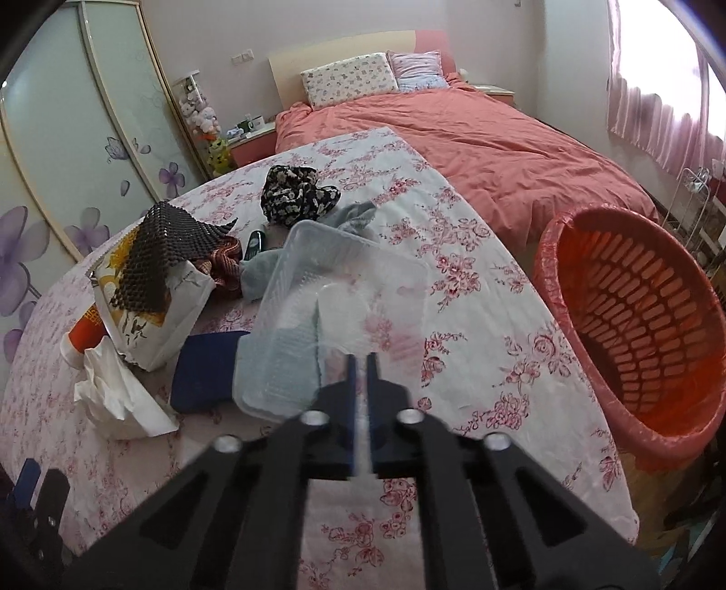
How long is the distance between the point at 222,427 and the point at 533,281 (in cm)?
24.8

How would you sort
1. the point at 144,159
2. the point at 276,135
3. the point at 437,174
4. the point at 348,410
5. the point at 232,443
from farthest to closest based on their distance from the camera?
1. the point at 276,135
2. the point at 144,159
3. the point at 437,174
4. the point at 348,410
5. the point at 232,443

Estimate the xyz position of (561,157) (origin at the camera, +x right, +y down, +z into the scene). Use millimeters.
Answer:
(803, -561, 802)

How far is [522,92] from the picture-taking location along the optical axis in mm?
1986

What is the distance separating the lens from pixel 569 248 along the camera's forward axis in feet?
0.779

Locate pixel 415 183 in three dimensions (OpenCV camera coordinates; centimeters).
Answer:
(5.7, -12.0, 27.3)

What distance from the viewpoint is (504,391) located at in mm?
131

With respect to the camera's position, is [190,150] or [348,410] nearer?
[348,410]

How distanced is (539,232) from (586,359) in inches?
23.94

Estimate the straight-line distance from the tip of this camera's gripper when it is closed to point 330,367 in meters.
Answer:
0.026

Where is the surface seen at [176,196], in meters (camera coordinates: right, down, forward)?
(-1.380, -0.749, 1.649)

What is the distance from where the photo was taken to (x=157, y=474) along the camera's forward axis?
0.401 feet

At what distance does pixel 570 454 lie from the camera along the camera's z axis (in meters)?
0.098

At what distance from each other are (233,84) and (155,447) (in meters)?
2.541

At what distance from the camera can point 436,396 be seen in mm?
138

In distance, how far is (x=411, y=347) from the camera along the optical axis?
0.159 metres

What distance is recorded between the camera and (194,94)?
1448 millimetres

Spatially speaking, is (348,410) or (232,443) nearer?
(232,443)

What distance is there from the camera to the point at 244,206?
12.44 inches

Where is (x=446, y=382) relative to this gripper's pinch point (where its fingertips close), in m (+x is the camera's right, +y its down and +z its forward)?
(0.045, 0.010, 0.012)

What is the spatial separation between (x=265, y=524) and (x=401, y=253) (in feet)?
0.636

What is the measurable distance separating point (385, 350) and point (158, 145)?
224.1cm

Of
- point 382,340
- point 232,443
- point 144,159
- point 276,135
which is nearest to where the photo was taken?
point 232,443

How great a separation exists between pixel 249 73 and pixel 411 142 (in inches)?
68.15

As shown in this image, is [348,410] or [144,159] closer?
[348,410]

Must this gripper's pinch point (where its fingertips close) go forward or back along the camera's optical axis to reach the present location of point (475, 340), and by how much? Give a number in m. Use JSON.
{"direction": "forward", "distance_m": 0.024}

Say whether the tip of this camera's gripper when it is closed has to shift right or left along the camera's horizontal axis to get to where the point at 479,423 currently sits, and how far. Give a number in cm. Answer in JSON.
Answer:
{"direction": "right", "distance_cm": 5.9}
